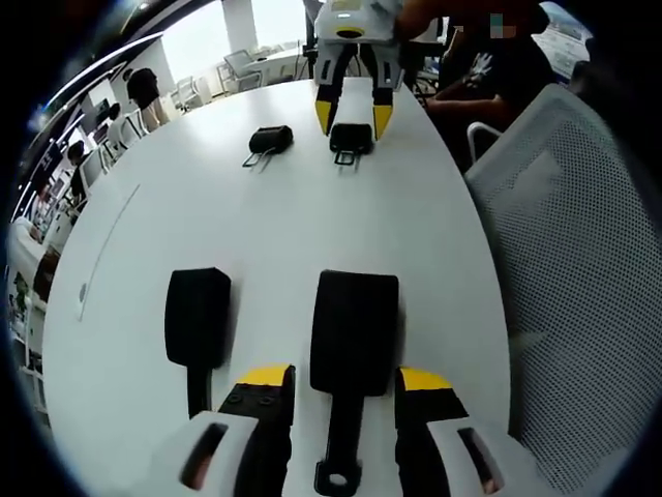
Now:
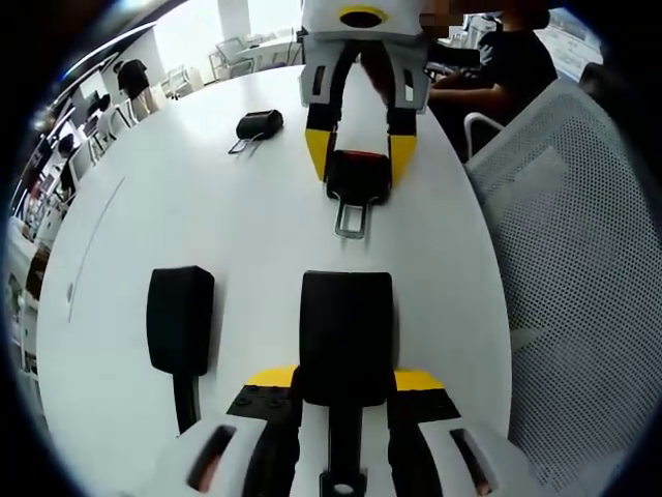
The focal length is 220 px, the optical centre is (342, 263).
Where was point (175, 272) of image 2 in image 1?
[194, 273]
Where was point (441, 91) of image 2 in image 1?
[443, 102]
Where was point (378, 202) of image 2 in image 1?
moved
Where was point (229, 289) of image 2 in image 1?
[245, 289]
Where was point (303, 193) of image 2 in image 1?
[313, 203]
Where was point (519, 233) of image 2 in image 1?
[517, 237]
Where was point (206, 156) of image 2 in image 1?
[220, 168]
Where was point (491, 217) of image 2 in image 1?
[491, 223]
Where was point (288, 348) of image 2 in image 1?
[297, 344]
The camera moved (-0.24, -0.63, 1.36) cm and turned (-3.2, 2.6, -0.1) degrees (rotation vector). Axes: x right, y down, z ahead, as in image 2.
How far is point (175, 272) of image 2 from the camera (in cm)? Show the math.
Match in image 1: (194, 273)
Lens distortion: too large to triangulate
Depth ≈ 11.3 cm
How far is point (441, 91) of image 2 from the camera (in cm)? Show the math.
Match in image 1: (443, 102)
Lens distortion: too large to triangulate
Depth ≈ 47.5 cm
